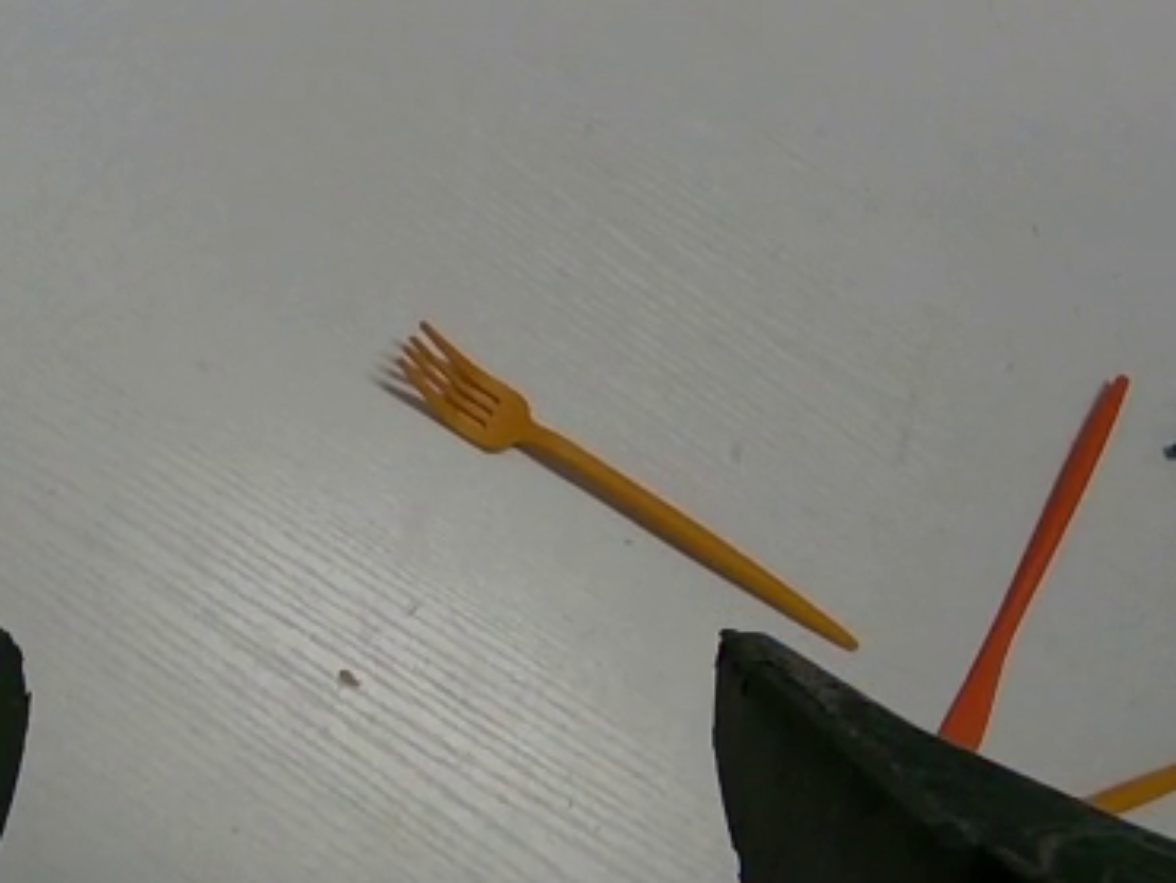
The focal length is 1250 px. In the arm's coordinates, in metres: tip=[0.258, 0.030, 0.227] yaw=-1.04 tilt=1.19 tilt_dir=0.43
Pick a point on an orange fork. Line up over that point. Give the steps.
Orange fork: pixel (608, 484)
Spot straight below the gripper: (194, 794)
Gap right in the image ≈ 0.126 m
Gap up in the image ≈ 0.101 m
Image right, in the arm's axes = (cos(yaw), sin(yaw)) = (cos(-1.04), sin(-1.04)) = (0.506, -0.862)
Image up, in the arm's axes = (-sin(yaw), cos(yaw)) = (0.862, 0.506)
Move = gap right × image right + gap up × image up = 0.126 × (0.506, -0.862) + 0.101 × (0.862, 0.506) = (0.151, -0.058) m
Goal = tip + move = (0.258, 0.030) + (0.151, -0.058) = (0.409, -0.028) m
Distance to move = √(0.151² + (-0.058)²) = 0.162 m
Lined up before moving (within 0.02 m)? 0.162 ≥ 0.02, so no
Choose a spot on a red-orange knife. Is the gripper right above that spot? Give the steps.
Red-orange knife: pixel (1037, 554)
Spot straight below the gripper: (194, 794)
Gap right in the image ≈ 0.286 m
Gap up in the image ≈ 0.088 m
Image right, in the arm's axes = (cos(yaw), sin(yaw)) = (cos(-1.04), sin(-1.04)) = (0.506, -0.862)
Image up, in the arm's axes = (-sin(yaw), cos(yaw)) = (0.862, 0.506)
Move = gap right × image right + gap up × image up = 0.286 × (0.506, -0.862) + 0.088 × (0.862, 0.506) = (0.221, -0.202) m
Goal = tip + move = (0.258, 0.030) + (0.221, -0.202) = (0.479, -0.172) m
Distance to move = √(0.221² + (-0.202)²) = 0.299 m
Lined up (within 0.02 m)? 0.299 ≥ 0.02, so no
